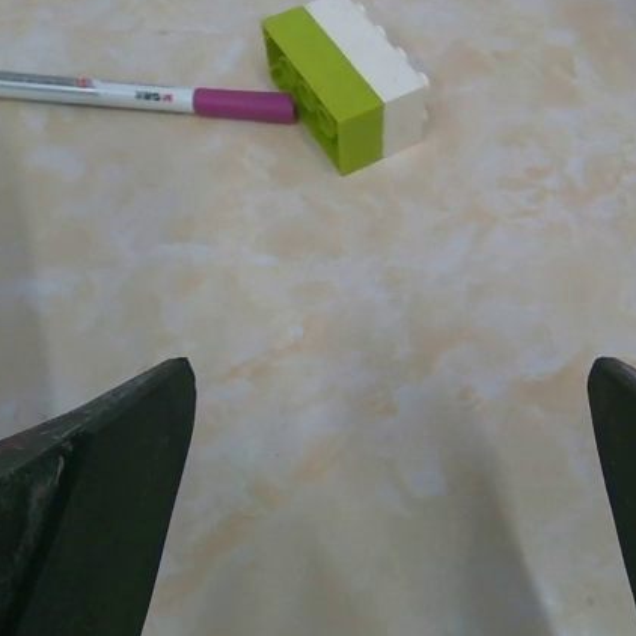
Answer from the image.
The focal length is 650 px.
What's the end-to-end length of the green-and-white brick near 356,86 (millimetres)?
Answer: ~71mm
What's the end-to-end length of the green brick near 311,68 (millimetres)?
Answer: ~71mm
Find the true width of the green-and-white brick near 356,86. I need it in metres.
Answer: ~0.046m
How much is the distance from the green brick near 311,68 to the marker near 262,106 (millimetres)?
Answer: ~31mm
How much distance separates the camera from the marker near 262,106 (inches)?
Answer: ~10.5in
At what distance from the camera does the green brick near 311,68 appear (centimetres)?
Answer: ~24.9cm
